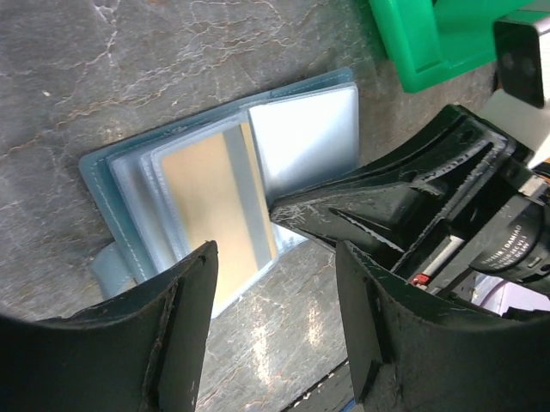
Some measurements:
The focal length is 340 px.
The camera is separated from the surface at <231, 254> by 18.5 centimetres.
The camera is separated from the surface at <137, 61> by 14.3 centimetres.
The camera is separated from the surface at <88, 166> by 14.0 centimetres.
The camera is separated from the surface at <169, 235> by 16.0 centimetres.
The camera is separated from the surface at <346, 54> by 22.4 centimetres.
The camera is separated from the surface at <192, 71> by 15.9 centimetres.
